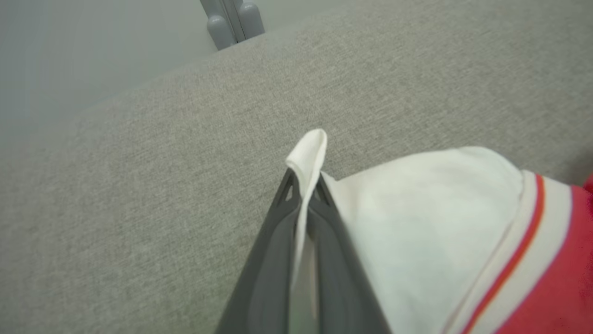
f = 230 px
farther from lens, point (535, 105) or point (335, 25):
point (335, 25)
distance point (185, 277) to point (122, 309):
1.2 inches
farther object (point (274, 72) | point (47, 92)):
point (47, 92)
